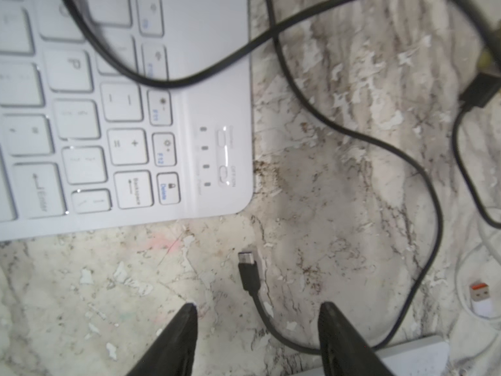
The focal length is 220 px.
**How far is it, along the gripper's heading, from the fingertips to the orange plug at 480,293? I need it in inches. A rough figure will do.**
Around 3 in

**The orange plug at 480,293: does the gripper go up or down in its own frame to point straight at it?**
Down

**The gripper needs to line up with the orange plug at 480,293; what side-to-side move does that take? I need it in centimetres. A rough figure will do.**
20 cm right

